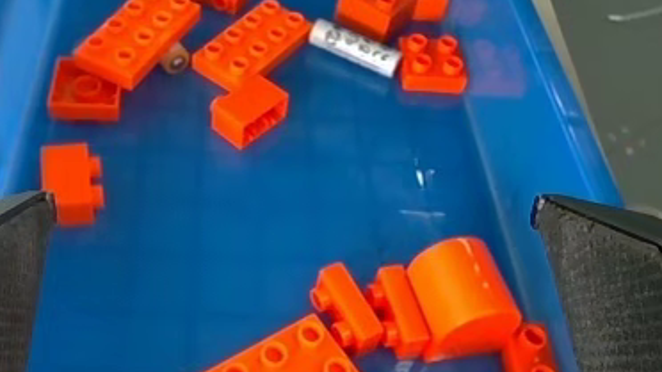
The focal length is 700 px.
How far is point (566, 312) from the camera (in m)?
0.093
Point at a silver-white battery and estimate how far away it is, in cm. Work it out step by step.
Location: (328, 36)
Endpoints: (311, 29), (395, 65)
Apparent size = sqrt((395 - 311)^2 + (65 - 29)^2) = 91 px
Real size ≈ 4.3 cm
Depth = focal length * real size / apparent size = 700 * 4.3 / 91 = 33.1 cm
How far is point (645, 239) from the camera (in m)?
0.079
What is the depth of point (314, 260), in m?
0.262
